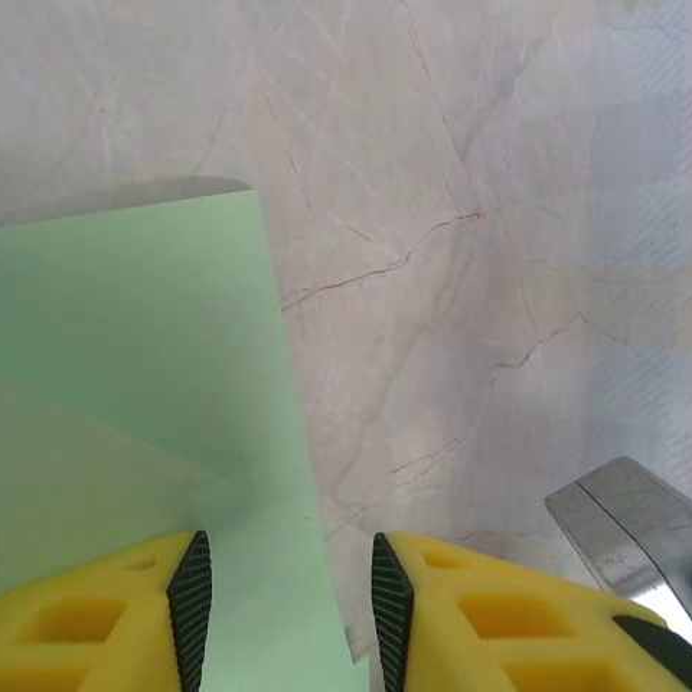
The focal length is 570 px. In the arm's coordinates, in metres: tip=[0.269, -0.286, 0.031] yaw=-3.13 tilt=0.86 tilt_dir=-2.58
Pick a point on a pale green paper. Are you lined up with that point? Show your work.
Pale green paper: at (77, 376)
Going straight down, the gripper lands at: (232, 538)
Gap right in the image ≈ -0.029 m
Gap up in the image ≈ 0.032 m
Image right, in the arm's axes = (cos(yaw), sin(yaw)) = (cos(-3.13), sin(-3.13)) = (-1.000, -0.012)
Image up, in the arm's axes = (-sin(yaw), cos(yaw)) = (0.012, -1.000)
Move = gap right * image right + gap up * image up = -0.029 * (-1.000, -0.012) + 0.032 * (0.012, -1.000) = (0.029, -0.032) m
New position = tip + move = (0.269, -0.286) + (0.029, -0.032) = (0.298, -0.318) m
Distance to move = sqrt(0.029^2 + (-0.032)^2) = 0.043 m
Lined up (within 0.02 m)? 0.043 >= 0.02, so no
